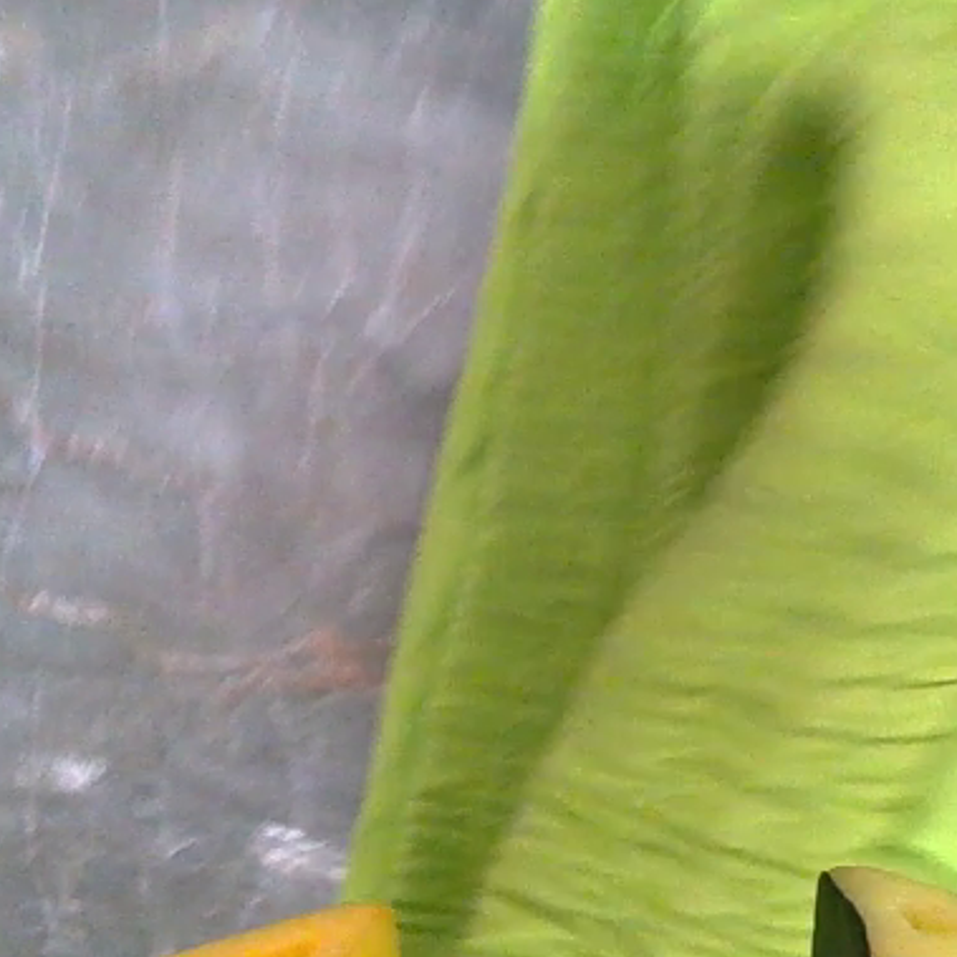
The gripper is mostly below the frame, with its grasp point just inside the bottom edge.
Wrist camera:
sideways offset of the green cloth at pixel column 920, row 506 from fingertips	0.052 m to the right
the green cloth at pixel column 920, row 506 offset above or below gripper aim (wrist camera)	0.009 m up
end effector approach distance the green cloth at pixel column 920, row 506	0.082 m
